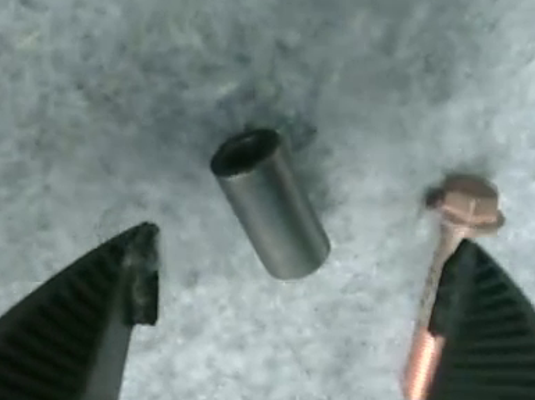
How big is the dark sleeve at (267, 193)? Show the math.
Real span ≈ 4.0 cm
Edge pixels: (238, 134), (307, 274)
Span in pixels = √((307 - 238)² + (274 - 134)²) = 156 px
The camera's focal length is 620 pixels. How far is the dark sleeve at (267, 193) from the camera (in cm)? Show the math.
Distance = focal length · real span / span in pixels = 620 · 4.0 / 156 = 15.9 cm
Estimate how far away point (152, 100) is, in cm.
14.0
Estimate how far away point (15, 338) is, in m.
0.092
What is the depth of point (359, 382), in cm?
19.3
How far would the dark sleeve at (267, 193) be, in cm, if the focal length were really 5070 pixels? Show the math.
Distance = focal length · real span / span in pixels = 5070 · 4.0 / 156 = 130.0 cm
